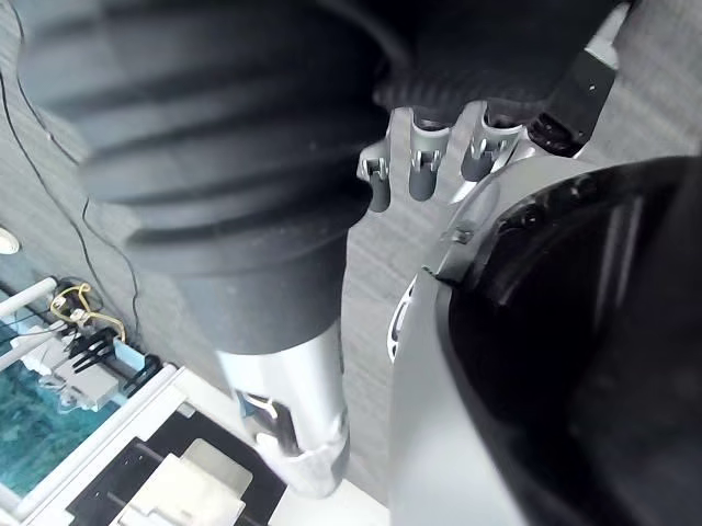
Weighing pixel (x=581, y=505) against pixel (x=440, y=93) for camera distance, the nearer is pixel (x=440, y=93).
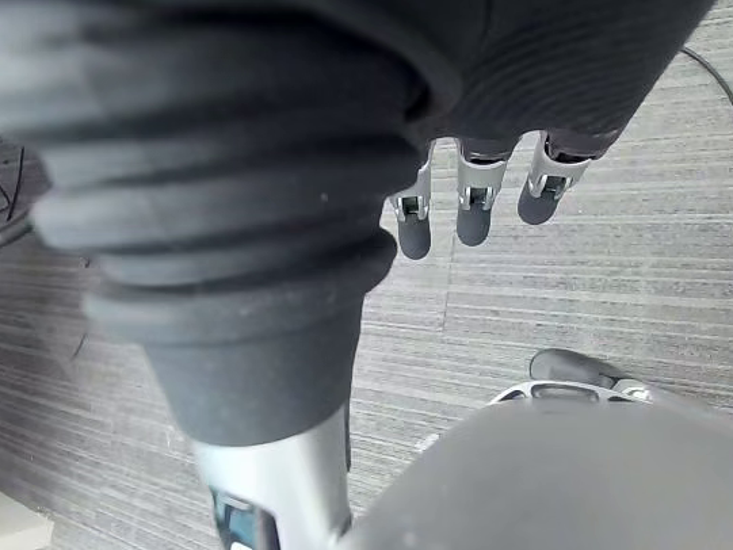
Weighing pixel (x=530, y=194) against pixel (x=459, y=413) for camera distance, the nearer is pixel (x=530, y=194).
